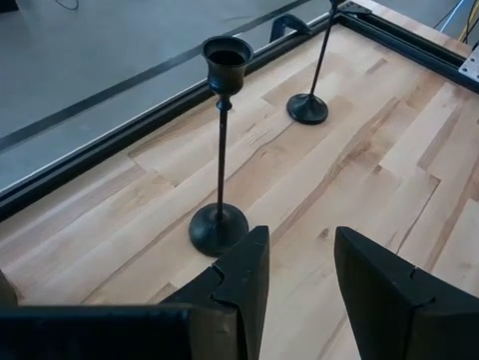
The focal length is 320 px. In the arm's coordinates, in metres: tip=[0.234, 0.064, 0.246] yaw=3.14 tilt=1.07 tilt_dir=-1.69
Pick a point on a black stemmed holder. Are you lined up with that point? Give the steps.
Black stemmed holder: pixel (219, 226)
Where the gripper would land if lowered vertically: below the picture
Offset right in the picture ≈ -0.030 m
Offset up in the picture ≈ 0.146 m
Picture right, in the arm's axes = (cos(yaw), sin(yaw)) = (cos(3.14), sin(3.14)) = (-1.000, 0.002)
Picture up, in the arm's axes = (-sin(yaw), cos(yaw)) = (-0.002, -1.000)
Move = offset right × picture right + offset up × picture up = -0.030 × (-1.000, 0.002) + 0.146 × (-0.002, -1.000) = (0.030, -0.146) m
Goal = tip + move = (0.234, 0.064) + (0.030, -0.146) = (0.264, -0.082) m
Length of the move = √(0.030² + (-0.146)²) = 0.149 m
Lined up (within 0.02 m)? 0.149 ≥ 0.02, so no
